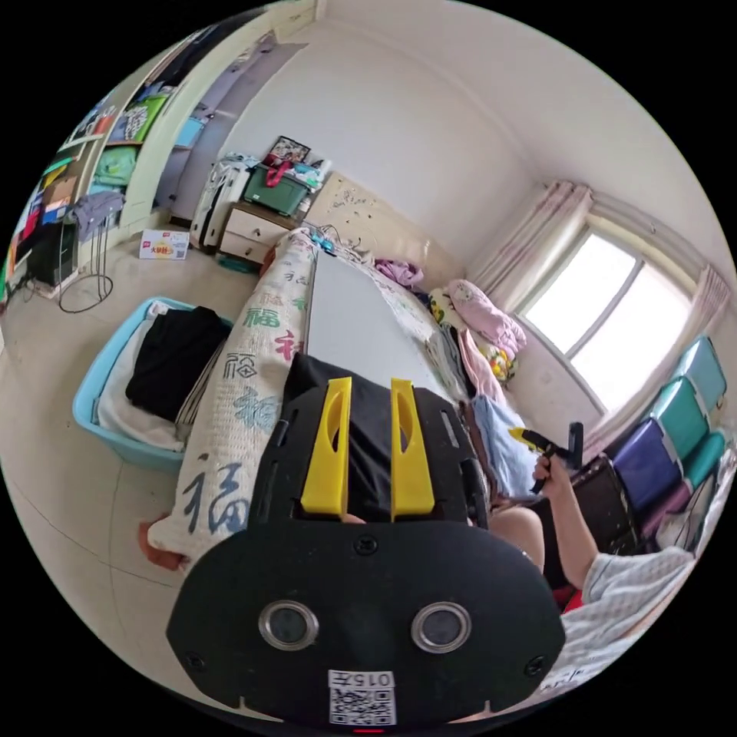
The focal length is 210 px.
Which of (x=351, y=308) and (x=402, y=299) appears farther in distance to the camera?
(x=402, y=299)

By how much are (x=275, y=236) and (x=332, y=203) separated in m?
0.728

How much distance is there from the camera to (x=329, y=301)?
0.774 m

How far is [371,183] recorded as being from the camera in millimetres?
1627

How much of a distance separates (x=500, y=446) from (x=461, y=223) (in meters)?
2.591

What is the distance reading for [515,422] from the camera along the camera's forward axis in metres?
0.754

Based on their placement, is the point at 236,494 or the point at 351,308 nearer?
the point at 236,494

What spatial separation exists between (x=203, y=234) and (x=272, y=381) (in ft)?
6.079

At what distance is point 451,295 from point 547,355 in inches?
42.38

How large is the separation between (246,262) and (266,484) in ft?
6.362

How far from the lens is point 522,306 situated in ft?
6.423

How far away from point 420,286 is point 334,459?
2.609 meters

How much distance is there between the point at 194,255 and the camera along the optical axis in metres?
1.226

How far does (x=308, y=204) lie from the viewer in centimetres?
150.2

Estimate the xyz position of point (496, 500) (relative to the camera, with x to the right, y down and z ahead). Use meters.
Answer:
(0.372, 0.374, 0.510)

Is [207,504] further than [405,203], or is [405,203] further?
[405,203]

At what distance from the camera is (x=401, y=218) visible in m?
1.917

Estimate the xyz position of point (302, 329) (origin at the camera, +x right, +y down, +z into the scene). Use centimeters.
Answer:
(-18.9, -12.5, 57.1)

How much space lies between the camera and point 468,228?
2118mm

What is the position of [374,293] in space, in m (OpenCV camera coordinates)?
(0.018, -0.483, 1.228)

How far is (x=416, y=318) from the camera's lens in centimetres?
143.8

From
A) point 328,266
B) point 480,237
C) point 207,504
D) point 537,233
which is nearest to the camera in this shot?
point 207,504

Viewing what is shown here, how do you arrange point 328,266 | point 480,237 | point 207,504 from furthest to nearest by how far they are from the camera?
point 480,237, point 328,266, point 207,504
